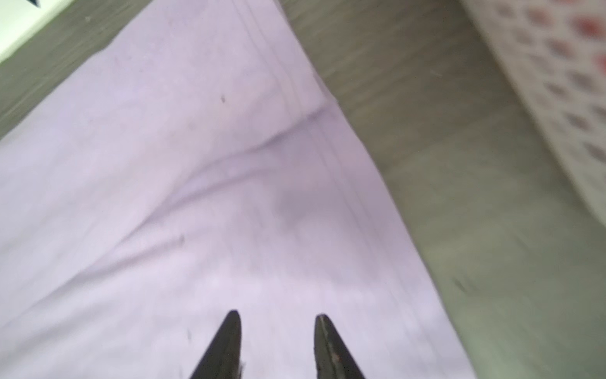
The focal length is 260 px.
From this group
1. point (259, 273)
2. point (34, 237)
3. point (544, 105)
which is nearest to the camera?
point (544, 105)

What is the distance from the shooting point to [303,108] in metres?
0.14

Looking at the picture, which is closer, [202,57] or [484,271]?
[484,271]

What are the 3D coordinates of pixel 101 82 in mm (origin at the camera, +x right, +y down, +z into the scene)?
(-137, -68, 162)

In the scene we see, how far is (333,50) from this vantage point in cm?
13.7

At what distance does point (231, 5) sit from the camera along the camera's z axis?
0.482ft

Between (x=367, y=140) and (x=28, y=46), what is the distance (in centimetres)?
25.7

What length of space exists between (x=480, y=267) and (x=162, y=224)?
167 mm

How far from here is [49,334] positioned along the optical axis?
0.538 feet

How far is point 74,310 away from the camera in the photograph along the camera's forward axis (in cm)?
16.1

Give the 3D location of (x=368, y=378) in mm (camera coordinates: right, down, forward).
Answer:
(31, 85, 133)

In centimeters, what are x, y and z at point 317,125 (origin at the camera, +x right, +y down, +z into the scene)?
(0.7, -3.2, 13.8)

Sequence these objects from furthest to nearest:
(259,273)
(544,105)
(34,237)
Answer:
(34,237), (259,273), (544,105)

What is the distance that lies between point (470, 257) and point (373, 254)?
4.2 cm

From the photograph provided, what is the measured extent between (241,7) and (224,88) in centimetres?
4.6

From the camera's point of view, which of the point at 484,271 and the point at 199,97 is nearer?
the point at 484,271

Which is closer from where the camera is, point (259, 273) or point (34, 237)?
point (259, 273)

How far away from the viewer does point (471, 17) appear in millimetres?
127

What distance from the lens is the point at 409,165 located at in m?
0.13

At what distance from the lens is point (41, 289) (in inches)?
6.52

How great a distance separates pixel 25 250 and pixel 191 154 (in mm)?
145

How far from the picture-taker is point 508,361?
4.91 inches
